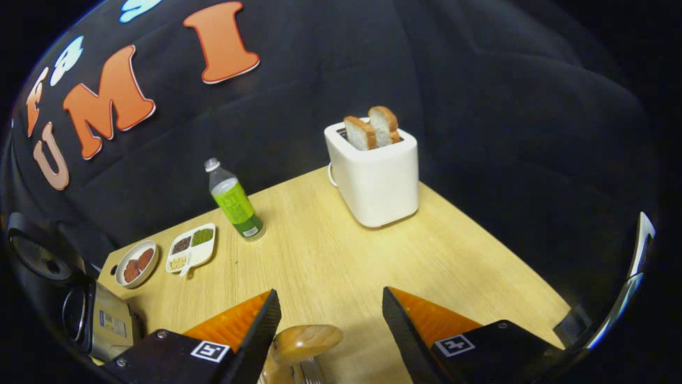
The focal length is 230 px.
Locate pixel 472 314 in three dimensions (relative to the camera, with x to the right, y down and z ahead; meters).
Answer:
(0.172, 0.175, 0.205)

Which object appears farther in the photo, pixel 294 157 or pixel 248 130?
pixel 294 157

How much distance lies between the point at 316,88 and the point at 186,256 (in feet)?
1.963

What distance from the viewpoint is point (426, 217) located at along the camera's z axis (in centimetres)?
38.0

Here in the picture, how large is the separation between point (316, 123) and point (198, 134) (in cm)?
33.7

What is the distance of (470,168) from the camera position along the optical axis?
0.616 m

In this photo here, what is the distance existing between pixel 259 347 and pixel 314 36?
27.07 inches

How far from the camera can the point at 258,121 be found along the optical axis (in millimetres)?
545

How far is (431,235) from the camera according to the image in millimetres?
340

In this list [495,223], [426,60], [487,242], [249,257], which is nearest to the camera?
[487,242]

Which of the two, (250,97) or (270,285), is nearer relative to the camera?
(270,285)

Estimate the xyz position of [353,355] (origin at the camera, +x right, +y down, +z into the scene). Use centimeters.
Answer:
(2.1, 22.5, 20.1)

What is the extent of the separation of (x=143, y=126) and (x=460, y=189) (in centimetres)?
101.6

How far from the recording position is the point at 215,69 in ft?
1.382

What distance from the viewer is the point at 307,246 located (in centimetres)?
39.1

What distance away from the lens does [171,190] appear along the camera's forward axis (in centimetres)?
53.9

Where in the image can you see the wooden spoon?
(305, 343)

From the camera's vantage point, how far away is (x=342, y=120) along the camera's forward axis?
625 mm
